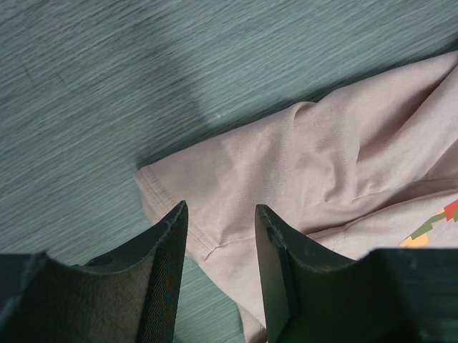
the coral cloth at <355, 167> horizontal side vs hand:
Right.
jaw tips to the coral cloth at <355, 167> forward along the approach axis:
4 cm.
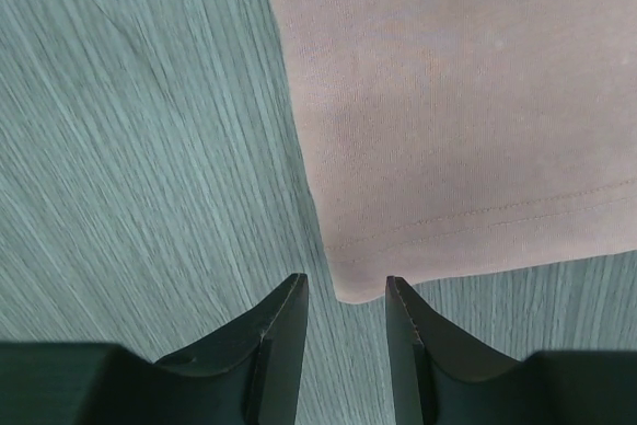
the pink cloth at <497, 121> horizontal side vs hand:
Right.
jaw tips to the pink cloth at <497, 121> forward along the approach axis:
4 cm.
